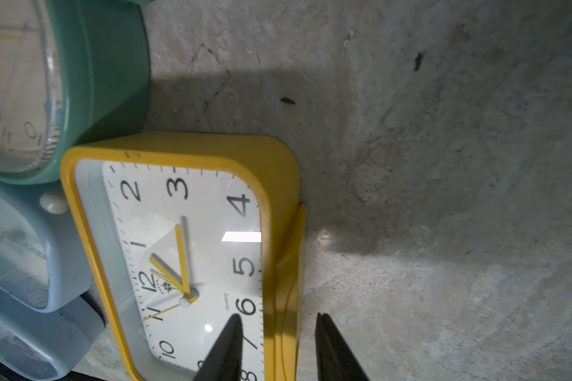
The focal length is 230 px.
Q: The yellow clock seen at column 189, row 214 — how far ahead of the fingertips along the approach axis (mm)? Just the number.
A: 13
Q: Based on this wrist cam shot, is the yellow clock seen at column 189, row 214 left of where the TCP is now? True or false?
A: True
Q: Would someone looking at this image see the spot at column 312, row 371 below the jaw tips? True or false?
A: True
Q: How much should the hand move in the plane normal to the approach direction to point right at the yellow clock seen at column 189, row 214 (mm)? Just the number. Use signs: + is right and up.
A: (-34, 43)
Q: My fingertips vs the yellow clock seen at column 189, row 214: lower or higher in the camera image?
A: Lower
